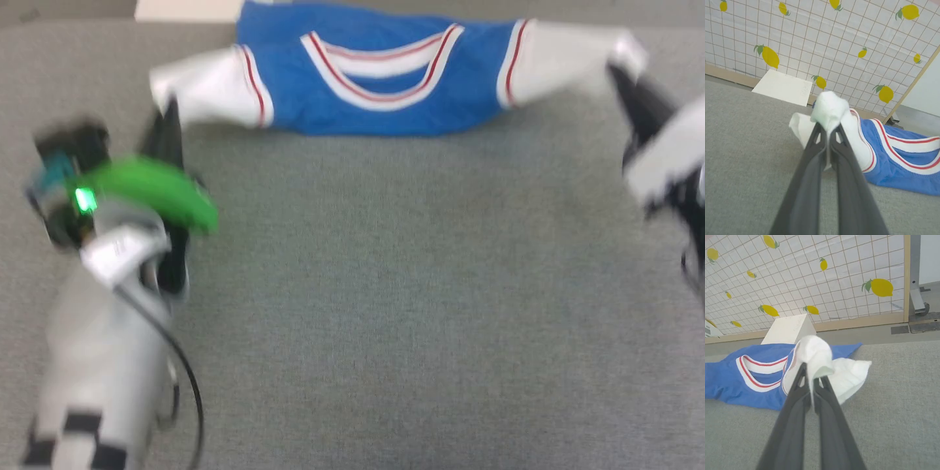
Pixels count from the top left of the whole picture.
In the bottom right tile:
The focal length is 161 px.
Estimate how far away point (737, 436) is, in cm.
25.9
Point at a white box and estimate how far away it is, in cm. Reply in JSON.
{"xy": [789, 329], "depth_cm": 83.2}
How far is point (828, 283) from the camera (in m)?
0.70
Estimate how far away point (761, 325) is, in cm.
105.9
